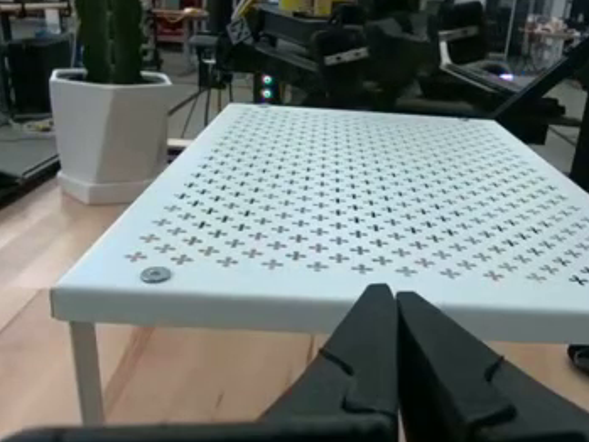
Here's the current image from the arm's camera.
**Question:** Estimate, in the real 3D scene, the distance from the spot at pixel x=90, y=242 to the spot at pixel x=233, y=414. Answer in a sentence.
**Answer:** The distance separating the spot at pixel x=90, y=242 and the spot at pixel x=233, y=414 is roughly 0.281 metres.

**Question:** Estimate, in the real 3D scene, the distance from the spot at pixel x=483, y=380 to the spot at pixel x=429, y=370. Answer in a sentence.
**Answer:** The distance separating the spot at pixel x=483, y=380 and the spot at pixel x=429, y=370 is roughly 0.009 metres.

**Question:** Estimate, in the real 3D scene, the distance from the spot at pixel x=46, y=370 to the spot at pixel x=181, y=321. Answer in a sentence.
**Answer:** The distance separating the spot at pixel x=46, y=370 and the spot at pixel x=181, y=321 is roughly 0.243 metres.

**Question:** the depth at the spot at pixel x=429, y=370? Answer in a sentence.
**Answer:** Along the camera's viewing axis, the spot at pixel x=429, y=370 is 0.074 metres out.

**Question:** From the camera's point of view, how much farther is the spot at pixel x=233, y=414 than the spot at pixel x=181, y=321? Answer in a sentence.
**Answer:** Depth-wise, the spot at pixel x=233, y=414 exceeds the spot at pixel x=181, y=321 by 0.160 metres.

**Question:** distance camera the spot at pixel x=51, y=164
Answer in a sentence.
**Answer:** Seen from the camera, the spot at pixel x=51, y=164 lies at a depth of 0.730 metres.

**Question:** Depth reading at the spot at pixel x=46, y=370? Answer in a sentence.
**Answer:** Relative to the camera, the spot at pixel x=46, y=370 sits at a depth of 0.383 metres.

